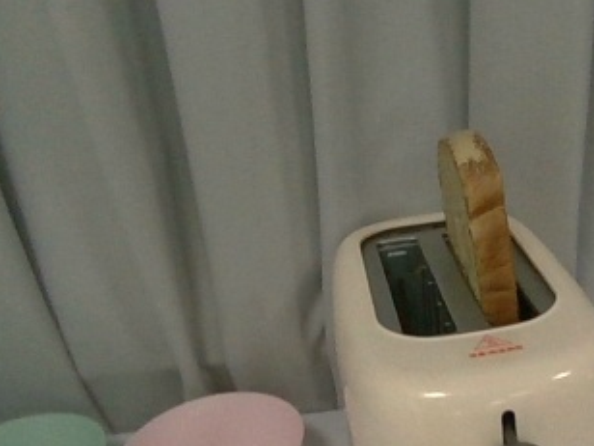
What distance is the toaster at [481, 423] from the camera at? 30.7 cm
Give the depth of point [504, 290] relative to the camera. 37.2 cm
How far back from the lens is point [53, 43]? 48.0 cm
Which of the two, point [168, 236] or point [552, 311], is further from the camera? Point [168, 236]
